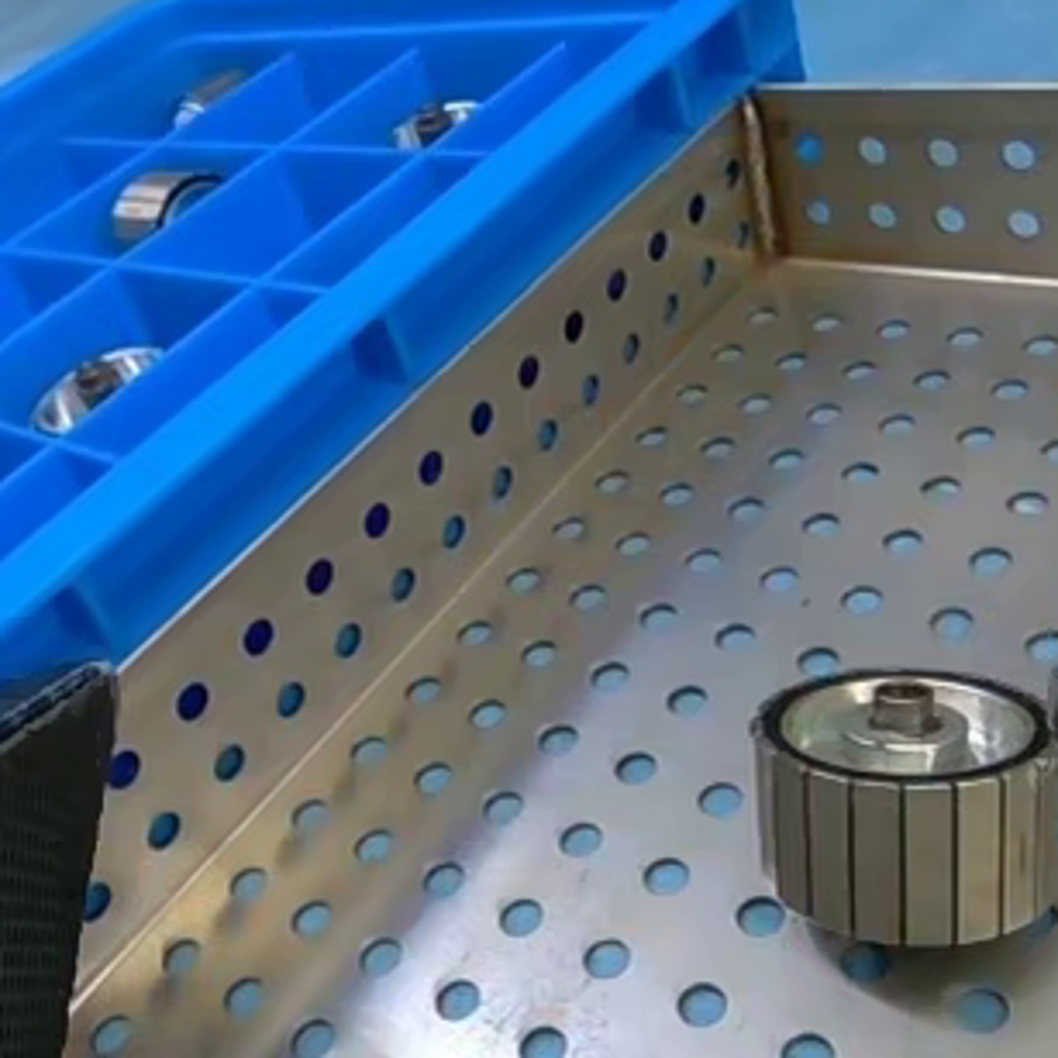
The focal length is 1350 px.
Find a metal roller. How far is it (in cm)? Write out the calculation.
Location: (911, 787)
Opposite edges: (908, 673), (908, 942)
Size in the image = 942 - 673 = 269 px
Physical size ≈ 3.2 cm
Depth = focal length × physical size / size in the image = 1350 × 3.2 / 269 = 16.1 cm
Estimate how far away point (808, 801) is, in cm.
15.5
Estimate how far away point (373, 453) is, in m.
0.224
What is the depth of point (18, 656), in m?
0.185
